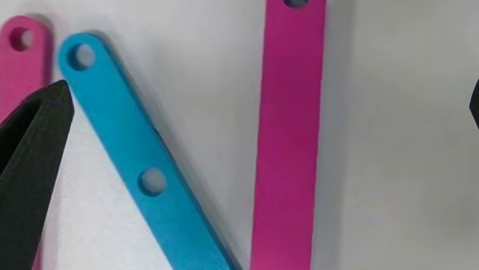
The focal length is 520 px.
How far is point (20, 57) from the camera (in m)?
0.185
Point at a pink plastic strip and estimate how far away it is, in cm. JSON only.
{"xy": [294, 26], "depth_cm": 17.0}
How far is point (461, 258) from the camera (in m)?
0.174
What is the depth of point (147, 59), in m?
0.188
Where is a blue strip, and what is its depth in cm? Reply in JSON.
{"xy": [101, 88], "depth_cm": 18.3}
